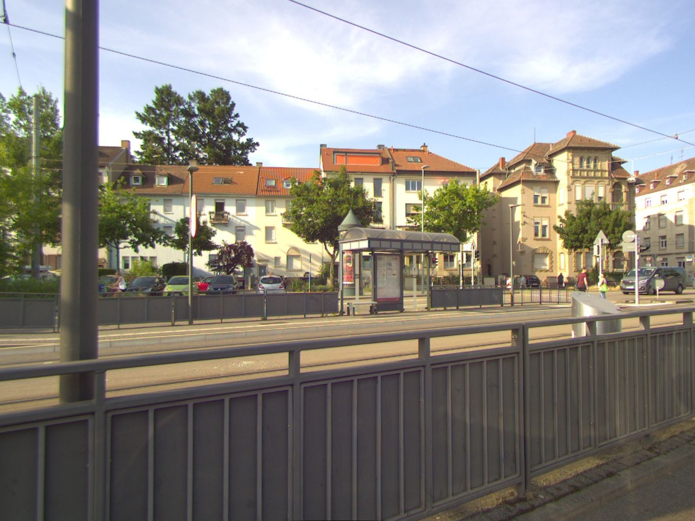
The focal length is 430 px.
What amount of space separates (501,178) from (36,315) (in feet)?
180

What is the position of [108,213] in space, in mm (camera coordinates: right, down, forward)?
(-13225, -2474, 23465)

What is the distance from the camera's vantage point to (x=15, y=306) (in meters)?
10.6

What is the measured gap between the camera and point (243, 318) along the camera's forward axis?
13.4 m

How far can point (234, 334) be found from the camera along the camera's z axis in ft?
34.1

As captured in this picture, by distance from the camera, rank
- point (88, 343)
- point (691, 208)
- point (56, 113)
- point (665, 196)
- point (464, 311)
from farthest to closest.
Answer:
point (665, 196)
point (691, 208)
point (464, 311)
point (88, 343)
point (56, 113)

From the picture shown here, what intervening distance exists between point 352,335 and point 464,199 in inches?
1204

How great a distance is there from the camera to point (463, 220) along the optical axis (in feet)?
133

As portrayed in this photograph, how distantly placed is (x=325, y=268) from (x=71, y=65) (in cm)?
4188

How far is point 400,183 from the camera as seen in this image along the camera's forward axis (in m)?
50.0

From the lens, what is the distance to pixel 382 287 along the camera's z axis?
16.6 meters

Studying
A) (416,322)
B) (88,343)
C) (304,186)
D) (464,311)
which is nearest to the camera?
(88,343)

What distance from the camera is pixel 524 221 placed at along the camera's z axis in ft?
170

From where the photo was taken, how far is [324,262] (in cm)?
4855

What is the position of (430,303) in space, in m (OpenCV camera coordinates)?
(3.42, 1.72, 17.78)

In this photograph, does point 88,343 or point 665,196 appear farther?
point 665,196

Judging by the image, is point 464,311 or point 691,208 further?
point 691,208

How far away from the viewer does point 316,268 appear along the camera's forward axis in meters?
48.7

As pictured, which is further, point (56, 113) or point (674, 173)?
point (674, 173)

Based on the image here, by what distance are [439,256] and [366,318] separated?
37.0 metres

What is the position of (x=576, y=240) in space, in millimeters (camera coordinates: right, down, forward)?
(22787, -1898, 43073)

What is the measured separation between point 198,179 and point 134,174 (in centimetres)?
729

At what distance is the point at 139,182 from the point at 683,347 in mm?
51312
